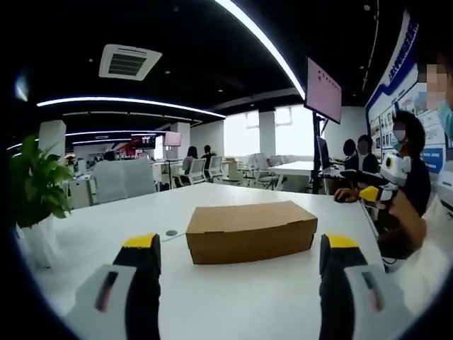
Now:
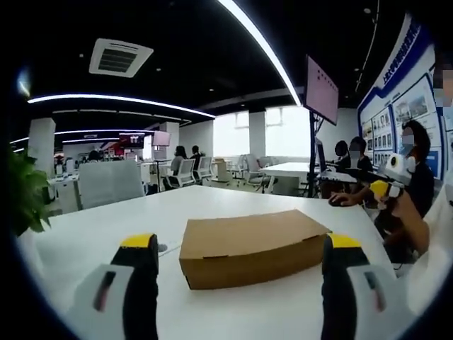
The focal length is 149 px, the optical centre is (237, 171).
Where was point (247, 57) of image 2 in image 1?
[254, 58]
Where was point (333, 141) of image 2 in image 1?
[341, 139]
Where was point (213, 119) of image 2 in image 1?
[223, 119]
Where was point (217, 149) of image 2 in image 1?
[228, 148]
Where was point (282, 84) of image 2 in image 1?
[289, 84]
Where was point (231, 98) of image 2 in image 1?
[241, 98]
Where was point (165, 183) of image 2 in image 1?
[176, 182]
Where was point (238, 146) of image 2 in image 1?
[248, 145]
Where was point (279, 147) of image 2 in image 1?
[289, 146]
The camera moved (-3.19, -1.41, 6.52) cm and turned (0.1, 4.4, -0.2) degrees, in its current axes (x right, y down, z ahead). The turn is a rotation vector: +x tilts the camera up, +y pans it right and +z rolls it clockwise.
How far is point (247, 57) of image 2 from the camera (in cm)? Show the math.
Match in image 1: (254, 58)
Lens distortion: too large to triangulate
Estimated depth ≈ 218.4 cm
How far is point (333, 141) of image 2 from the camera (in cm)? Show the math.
Match in image 1: (341, 139)
Lens distortion: too large to triangulate
Estimated depth ≈ 389.7 cm
